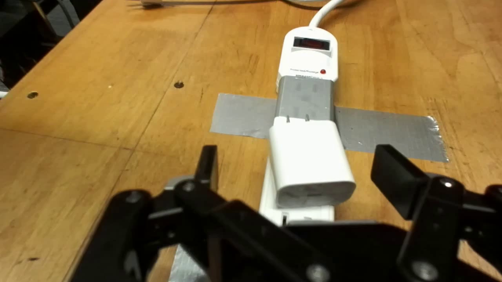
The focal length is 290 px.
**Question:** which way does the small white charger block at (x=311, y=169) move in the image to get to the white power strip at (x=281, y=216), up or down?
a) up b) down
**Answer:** b)

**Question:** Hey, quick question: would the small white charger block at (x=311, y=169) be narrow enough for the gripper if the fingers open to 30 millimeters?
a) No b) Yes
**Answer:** a)

